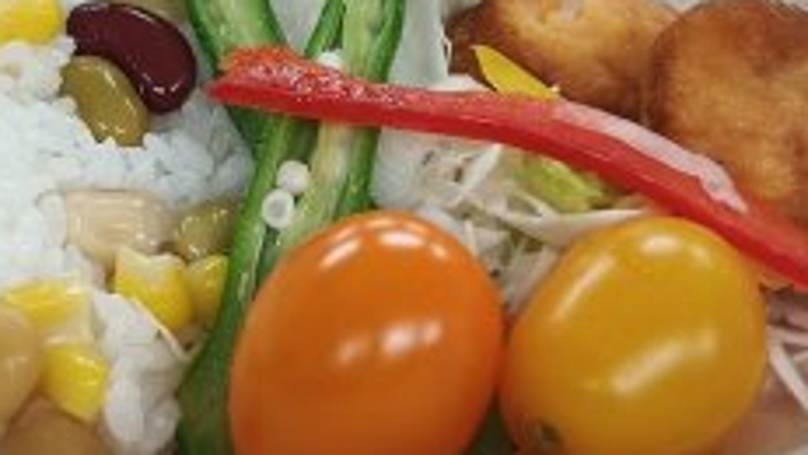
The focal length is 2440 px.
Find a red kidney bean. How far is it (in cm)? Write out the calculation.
Location: (138, 50)
Opposite edges: (75, 8), (190, 89)
Apparent size = √((190 − 75)² + (89 − 8)²) = 141 px
True size ≈ 1.8 cm
Distance = focal length × true size ÷ apparent size = 2440 × 1.8 ÷ 141 = 31.1 cm
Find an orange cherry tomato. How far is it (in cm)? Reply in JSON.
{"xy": [365, 369], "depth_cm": 24.4}
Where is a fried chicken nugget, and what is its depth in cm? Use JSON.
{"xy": [806, 120], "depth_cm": 28.5}
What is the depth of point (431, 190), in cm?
28.4
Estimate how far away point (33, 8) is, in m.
0.315
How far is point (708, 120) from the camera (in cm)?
28.5
